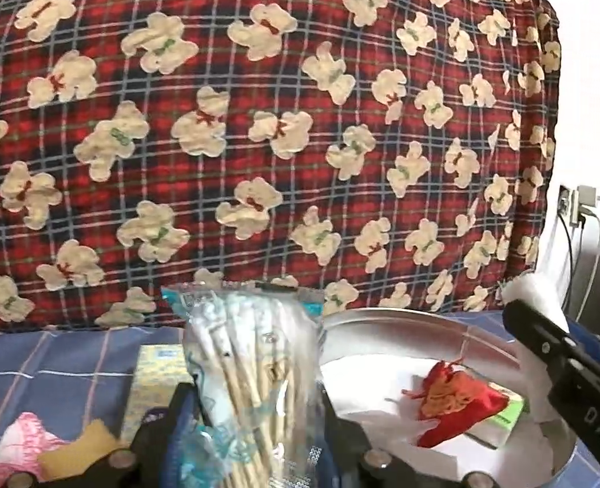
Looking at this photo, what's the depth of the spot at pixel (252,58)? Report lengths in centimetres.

34.4

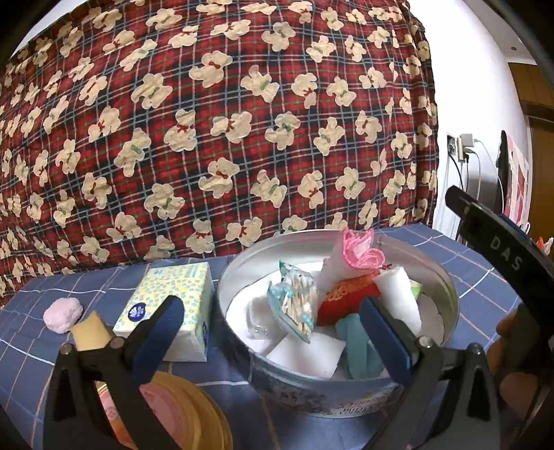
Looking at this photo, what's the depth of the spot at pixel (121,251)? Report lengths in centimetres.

35.7

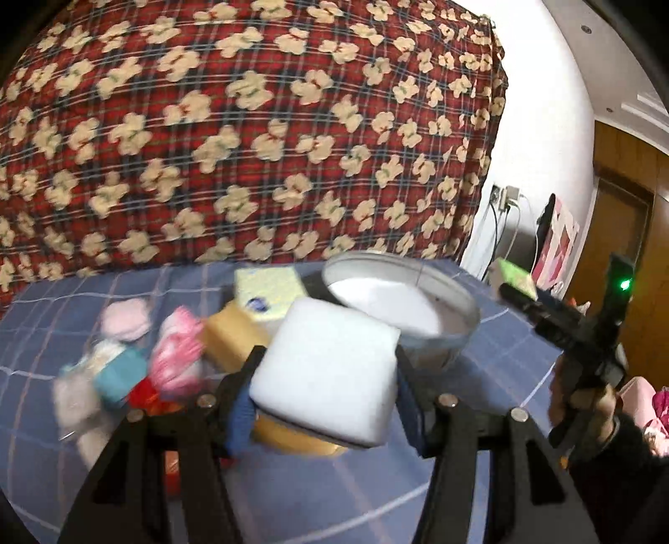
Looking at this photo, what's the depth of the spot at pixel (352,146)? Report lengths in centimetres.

46.4

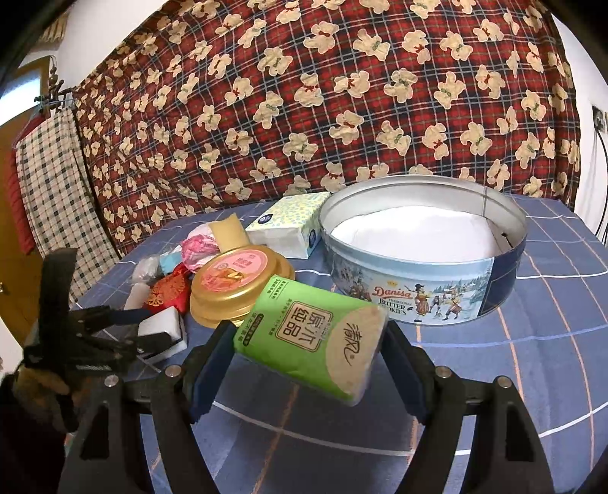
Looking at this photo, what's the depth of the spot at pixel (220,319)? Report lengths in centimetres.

19.3

